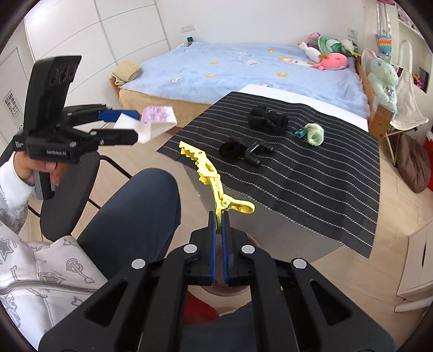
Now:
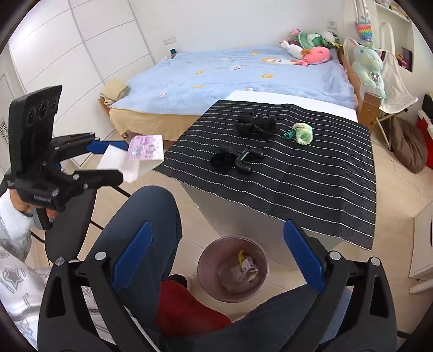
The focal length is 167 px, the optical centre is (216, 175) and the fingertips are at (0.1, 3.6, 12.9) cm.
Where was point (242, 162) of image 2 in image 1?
[251, 154]
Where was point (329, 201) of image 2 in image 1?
[333, 205]
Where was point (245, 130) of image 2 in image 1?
[256, 123]
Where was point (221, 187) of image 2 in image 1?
[228, 176]
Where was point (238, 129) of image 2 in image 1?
[250, 121]
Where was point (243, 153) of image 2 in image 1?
[253, 145]
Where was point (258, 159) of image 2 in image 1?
[267, 153]
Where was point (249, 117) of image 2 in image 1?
[262, 111]
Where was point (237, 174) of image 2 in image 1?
[245, 165]
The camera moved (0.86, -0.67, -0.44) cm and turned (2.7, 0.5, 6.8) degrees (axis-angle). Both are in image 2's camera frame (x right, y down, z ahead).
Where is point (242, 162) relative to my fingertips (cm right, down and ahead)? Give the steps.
Match in image 1: (251, 154)
Lens distortion: small
Corrected for the turn = (251, 154) rotated by (-2.7, -0.5, -6.8) degrees = (247, 158)
Parallax in x = 247 - 242 = 5 px, too small to triangulate
Estimated depth ~ 27.5 cm
Right of the camera = (x - centre x) * depth / focal length = (242 - 216) * 27.5 / 167 = 4.3 cm
Down from the camera = (y - centre y) * depth / focal length = (162 - 175) * 27.5 / 167 = -2.1 cm
Offset = (right, down, depth) - fingertips = (4.3, -2.1, 27.5) - (0.1, 3.6, 12.9) = (4.2, -5.7, 14.6) cm
Between the fingers? no
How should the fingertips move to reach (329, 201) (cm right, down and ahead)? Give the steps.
Match in image 1: (333, 205)
Lens distortion: too large to triangulate
Estimated depth ~ 19.8 cm
Right of the camera ~ 16.3 cm
Down from the camera ~ 3.7 cm
Offset = (right, down, depth) - fingertips = (16.3, 3.7, 19.8) - (0.1, 3.6, 12.9) = (16.2, 0.1, 6.9) cm
Between the fingers? no
